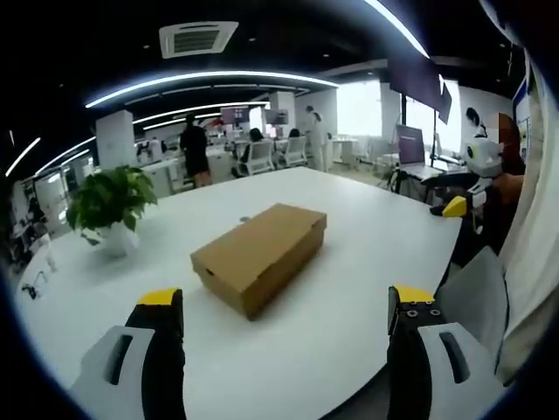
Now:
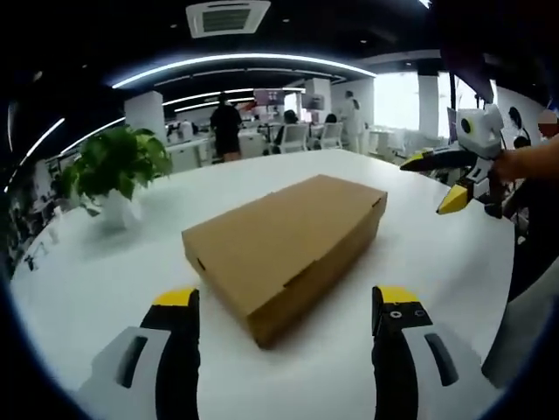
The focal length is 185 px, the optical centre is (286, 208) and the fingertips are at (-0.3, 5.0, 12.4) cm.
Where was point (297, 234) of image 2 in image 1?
[262, 249]
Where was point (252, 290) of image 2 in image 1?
[241, 278]
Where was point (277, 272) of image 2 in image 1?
[253, 269]
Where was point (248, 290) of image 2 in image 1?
[239, 278]
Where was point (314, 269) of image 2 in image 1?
[273, 268]
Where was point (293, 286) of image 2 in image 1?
[262, 278]
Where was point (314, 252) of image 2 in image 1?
[271, 258]
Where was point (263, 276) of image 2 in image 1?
[246, 273]
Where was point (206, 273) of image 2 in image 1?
[213, 276]
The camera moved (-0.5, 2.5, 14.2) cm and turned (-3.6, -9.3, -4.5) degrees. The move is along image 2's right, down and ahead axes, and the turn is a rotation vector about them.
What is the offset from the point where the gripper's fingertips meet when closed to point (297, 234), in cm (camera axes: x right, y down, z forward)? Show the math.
In image 1: (262, 249)
Lens distortion: small
Without the rotation = (262, 249) rotated by (3.6, 9.3, 4.5) degrees = (290, 236)
Parallax in x = 290 - 297 = -7 px, too small to triangulate
Depth ≈ 20.0 cm
Right of the camera = (x - centre x) * depth / focal length = (297 - 286) * 20.0 / 185 = 1.2 cm
Down from the camera = (y - centre y) * depth / focal length = (234 - 208) * 20.0 / 185 = 2.8 cm
From the fingertips = (right, down, depth) - fingertips = (1.2, 2.8, 20.0) - (-0.3, 5.0, 12.4) = (1.5, -2.2, 7.6) cm
Between the fingers? no
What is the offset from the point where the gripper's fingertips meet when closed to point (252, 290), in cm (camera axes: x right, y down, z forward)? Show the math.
In image 1: (241, 278)
Lens distortion: too large to triangulate
Depth ≈ 13.5 cm
Right of the camera ≈ -2.6 cm
Down from the camera ≈ 6.4 cm
From the fingertips = (right, down, depth) - fingertips = (-2.6, 6.4, 13.5) - (-0.3, 5.0, 12.4) = (-2.3, 1.4, 1.1) cm
Between the fingers? maybe
